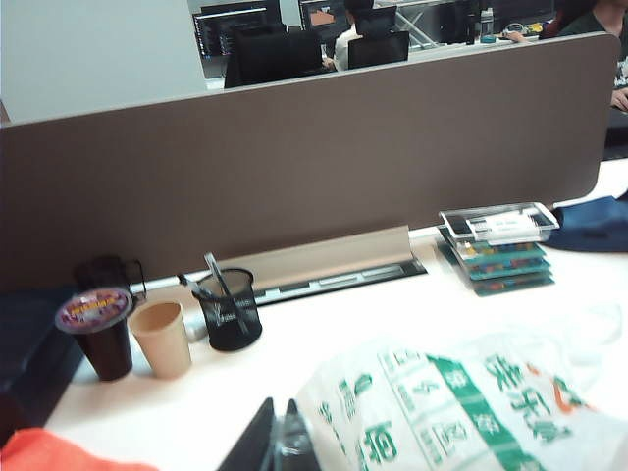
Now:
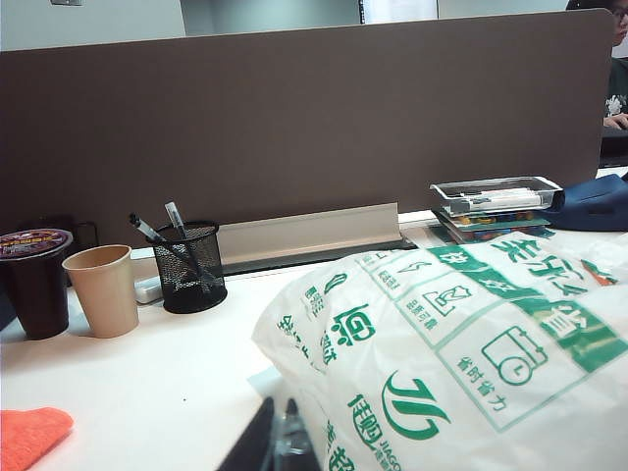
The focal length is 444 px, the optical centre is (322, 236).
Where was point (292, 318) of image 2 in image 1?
[330, 409]
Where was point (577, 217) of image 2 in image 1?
[574, 238]
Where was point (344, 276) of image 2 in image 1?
[370, 378]
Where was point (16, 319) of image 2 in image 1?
[87, 360]
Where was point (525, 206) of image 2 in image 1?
[525, 238]
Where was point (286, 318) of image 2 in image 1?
[324, 405]
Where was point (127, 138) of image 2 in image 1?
[161, 186]
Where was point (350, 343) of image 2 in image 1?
[379, 461]
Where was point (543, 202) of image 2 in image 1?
[541, 234]
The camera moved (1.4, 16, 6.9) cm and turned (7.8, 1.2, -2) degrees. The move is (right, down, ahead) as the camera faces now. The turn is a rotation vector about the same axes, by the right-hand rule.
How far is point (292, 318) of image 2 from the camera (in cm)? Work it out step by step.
In image 1: (330, 409)
Lens distortion: small
With the camera's turn undone = (330, 409) rotated by (-7.8, -1.2, 2) degrees = (313, 483)
Disparity in y = 483 − 318 = 165 px
Pixels from centre = 483 − 236 = 247 px
Depth = (focal length × move down − pixels from centre × move ahead) / disparity = (444 × 16 − 247 × 6.9) / 165 = (7104 − 1704.3) / 165 = 5399.7 / 165 = 32.7 cm
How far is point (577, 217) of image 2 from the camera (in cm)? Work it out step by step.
In image 1: (574, 238)
Lens distortion: small
With the camera's turn undone = (574, 238) rotated by (-7.8, -1.2, 2) degrees = (563, 307)
Disparity in y = 307 − 217 = 90 px
Pixels from centre = 307 − 236 = 71 px
Depth = (focal length × move down − pixels from centre × move ahead) / disparity = (444 × 16 − 71 × 6.9) / 90 = (7104 − 489.9) / 90 = 6614.1 / 90 = 73.5 cm
